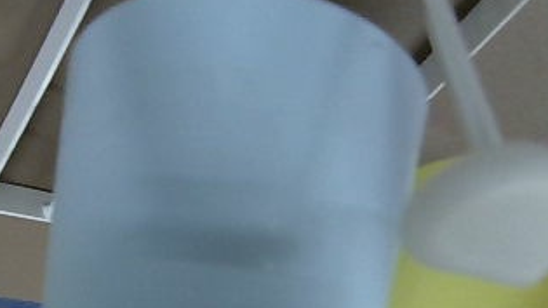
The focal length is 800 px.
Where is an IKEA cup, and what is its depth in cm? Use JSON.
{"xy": [242, 120], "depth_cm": 12.9}
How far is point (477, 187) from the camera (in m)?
0.082
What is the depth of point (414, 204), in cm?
8.7
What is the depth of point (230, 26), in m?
0.131
